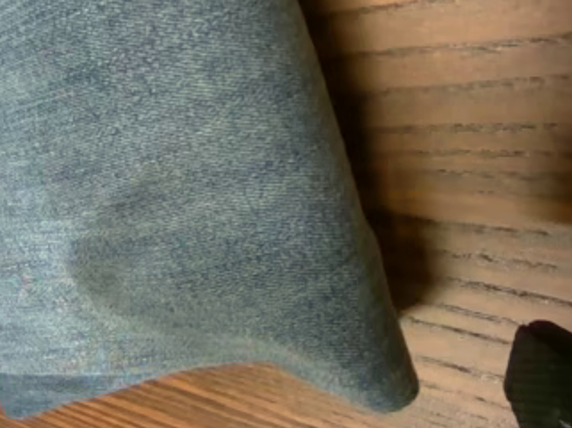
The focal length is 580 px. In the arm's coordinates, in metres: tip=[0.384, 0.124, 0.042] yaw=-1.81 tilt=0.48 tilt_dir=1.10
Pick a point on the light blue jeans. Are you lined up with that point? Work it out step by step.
Light blue jeans: at (4, 122)
Going straight down, the gripper lands at: (303, 267)
Gap right in the picture ≈ -0.085 m
Gap up in the picture ≈ 0.019 m
Picture right, in the arm's axes = (cos(yaw), sin(yaw)) = (cos(-1.81), sin(-1.81)) = (-0.237, -0.972)
Picture up, in the arm's axes = (-sin(yaw), cos(yaw)) = (0.972, -0.237)
Move = gap right × picture right + gap up × picture up = -0.085 × (-0.237, -0.972) + 0.019 × (0.972, -0.237) = (0.039, 0.078) m
New position = tip + move = (0.384, 0.124) + (0.039, 0.078) = (0.423, 0.202) m
Length of the move = √(0.039² + 0.078²) = 0.087 m
Lined up (within 0.02 m)? 0.087 ≥ 0.02, so no
